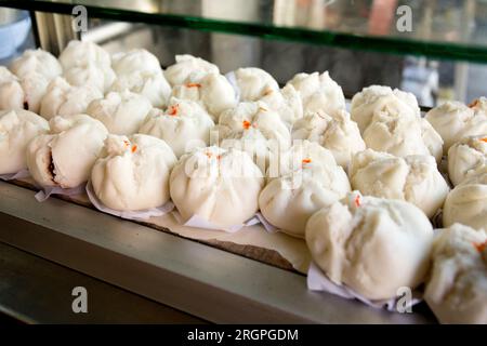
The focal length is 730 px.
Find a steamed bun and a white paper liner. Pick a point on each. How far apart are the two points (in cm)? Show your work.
Steamed bun: pixel (371, 244), depth ≈ 47.2 cm
White paper liner: pixel (349, 293), depth ≈ 48.5 cm
Difference in the image plane ≈ 3.6 cm
Depth difference = 48.5 − 47.2 = 1.3 cm
Total distance = √(difference in the image plane² + depth difference²) = √(3.6² + 1.3²) = 3.8 cm
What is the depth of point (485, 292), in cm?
44.6
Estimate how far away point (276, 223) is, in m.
0.542
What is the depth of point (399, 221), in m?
0.482
